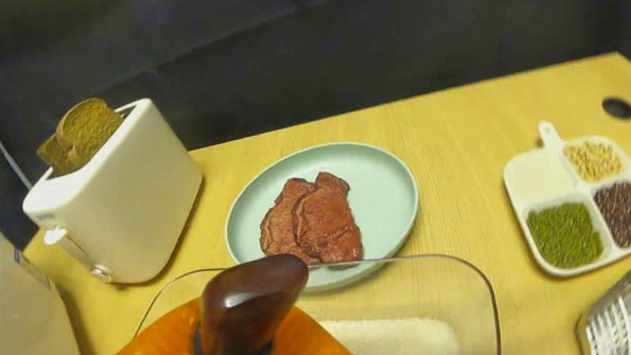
Measured from the camera, the spot at (506, 189) is 315 mm away.
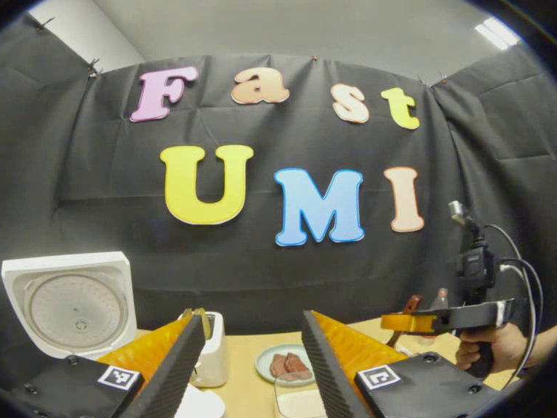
Measured from the camera, the spot at (83, 250) is 691 mm away.
